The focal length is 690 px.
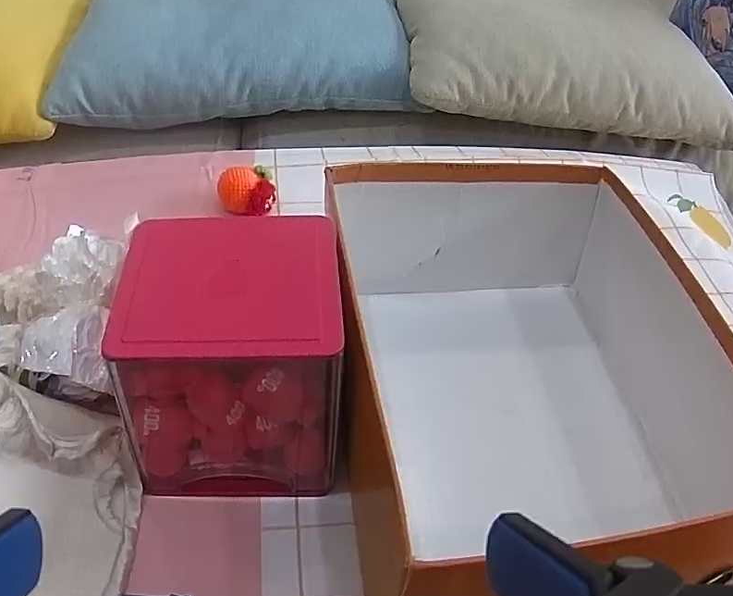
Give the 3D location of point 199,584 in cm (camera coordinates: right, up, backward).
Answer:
(-8.8, -15.4, -34.3)

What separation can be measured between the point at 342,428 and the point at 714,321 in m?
0.23

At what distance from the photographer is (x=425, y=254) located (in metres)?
0.51

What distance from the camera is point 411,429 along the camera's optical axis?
0.43 metres

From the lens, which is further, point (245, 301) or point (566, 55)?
point (566, 55)

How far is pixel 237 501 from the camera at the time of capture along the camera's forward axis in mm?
388

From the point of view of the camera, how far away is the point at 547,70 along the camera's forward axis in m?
0.72

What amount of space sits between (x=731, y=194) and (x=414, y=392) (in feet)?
2.10

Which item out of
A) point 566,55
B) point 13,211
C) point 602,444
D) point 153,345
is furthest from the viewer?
point 566,55

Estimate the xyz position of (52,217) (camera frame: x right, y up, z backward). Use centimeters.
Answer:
(-29.2, 7.9, -60.1)

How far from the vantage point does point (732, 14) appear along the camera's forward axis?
0.85 meters

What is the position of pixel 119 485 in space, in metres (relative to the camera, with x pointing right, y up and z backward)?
(-0.143, -0.109, -0.376)

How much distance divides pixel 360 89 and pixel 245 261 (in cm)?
43.0

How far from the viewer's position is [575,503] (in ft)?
1.30

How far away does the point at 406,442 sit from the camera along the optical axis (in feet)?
1.40

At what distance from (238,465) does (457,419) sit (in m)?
0.15

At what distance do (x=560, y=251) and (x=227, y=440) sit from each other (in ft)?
1.00

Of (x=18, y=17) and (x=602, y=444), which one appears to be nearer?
(x=602, y=444)

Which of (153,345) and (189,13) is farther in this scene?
(189,13)

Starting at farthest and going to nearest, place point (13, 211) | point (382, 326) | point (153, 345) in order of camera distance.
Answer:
point (13, 211) → point (382, 326) → point (153, 345)

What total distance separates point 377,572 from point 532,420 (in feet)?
0.59

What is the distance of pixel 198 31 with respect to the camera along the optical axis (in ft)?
2.39

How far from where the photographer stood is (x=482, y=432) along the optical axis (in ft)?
1.44
